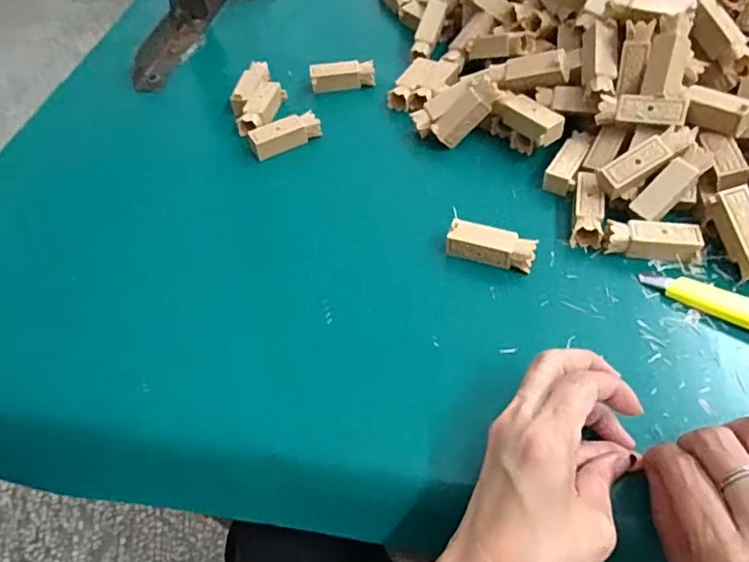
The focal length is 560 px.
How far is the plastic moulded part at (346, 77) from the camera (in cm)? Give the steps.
Opposite edges: (310, 79), (375, 72)
Real size ≈ 6.3 cm
Size in the image = sqrt((375 - 310)^2 + (79 - 72)^2) = 65 px
Depth = focal length * real size / size in the image = 560 * 6.3 / 65 = 54.3 cm
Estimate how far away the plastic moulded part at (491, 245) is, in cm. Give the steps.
Opposite edges: (446, 234), (535, 257)
Real size ≈ 6.5 cm
Size in the image = sqrt((535 - 446)^2 + (257 - 234)^2) = 92 px
Depth = focal length * real size / size in the image = 560 * 6.5 / 92 = 39.6 cm
